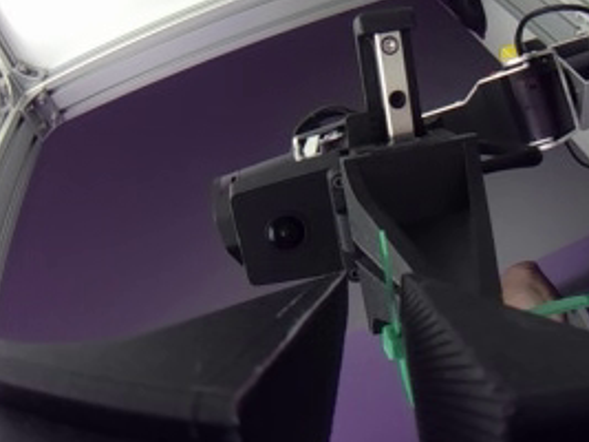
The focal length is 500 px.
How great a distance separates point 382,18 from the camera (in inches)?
6.49

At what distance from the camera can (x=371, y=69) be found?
17.8 cm

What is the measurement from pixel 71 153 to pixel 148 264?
113.4 centimetres

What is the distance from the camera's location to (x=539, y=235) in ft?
4.805

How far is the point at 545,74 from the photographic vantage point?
36.4 centimetres

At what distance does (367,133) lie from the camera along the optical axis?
0.187 meters

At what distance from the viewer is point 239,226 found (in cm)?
21.6

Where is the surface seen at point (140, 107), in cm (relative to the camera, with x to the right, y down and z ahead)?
(-89.7, -61.8, 272.8)

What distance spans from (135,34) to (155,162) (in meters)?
1.726

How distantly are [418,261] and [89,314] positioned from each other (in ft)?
6.650

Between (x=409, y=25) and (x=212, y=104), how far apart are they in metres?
2.436

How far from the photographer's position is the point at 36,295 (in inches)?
81.78

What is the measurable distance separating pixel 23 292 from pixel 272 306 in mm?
2429

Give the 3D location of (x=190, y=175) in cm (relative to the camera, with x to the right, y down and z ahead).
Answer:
(-46.8, -19.3, 221.8)

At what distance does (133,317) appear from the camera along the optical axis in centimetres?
185.2

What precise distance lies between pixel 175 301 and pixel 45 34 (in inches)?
50.73

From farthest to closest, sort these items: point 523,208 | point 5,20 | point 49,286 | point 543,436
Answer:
point 49,286, point 523,208, point 5,20, point 543,436

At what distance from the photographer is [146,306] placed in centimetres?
186.1

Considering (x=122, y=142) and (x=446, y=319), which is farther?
(x=122, y=142)

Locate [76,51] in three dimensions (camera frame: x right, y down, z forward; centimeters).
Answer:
(-35.6, -25.1, 71.2)

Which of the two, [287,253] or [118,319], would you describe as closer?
[287,253]

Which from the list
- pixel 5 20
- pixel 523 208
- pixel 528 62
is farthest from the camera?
pixel 523 208
